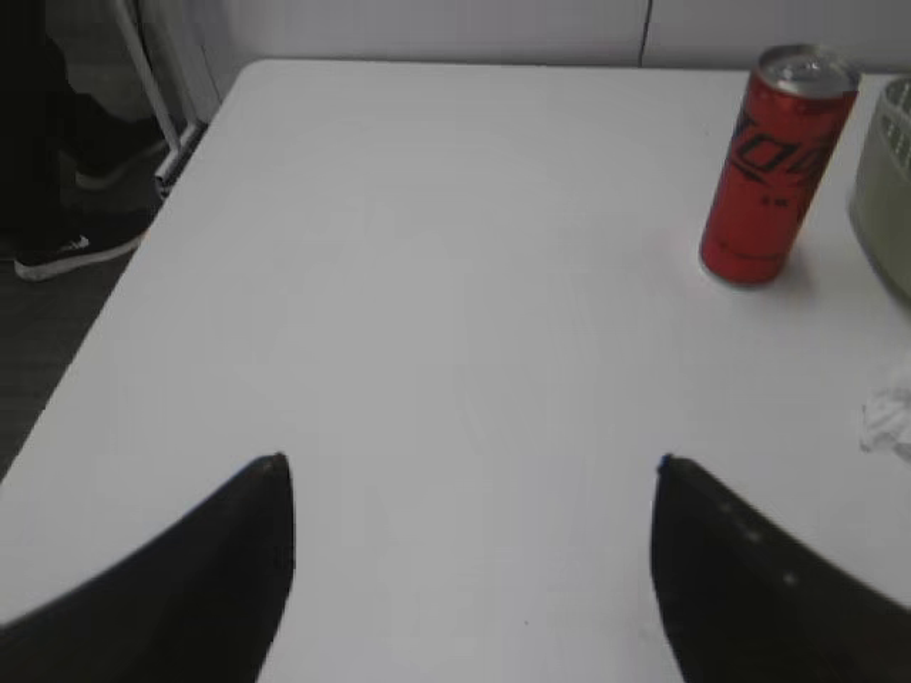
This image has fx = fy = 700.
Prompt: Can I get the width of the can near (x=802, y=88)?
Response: Roughly 5.5 centimeters

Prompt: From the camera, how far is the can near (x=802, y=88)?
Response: Roughly 39.6 centimeters

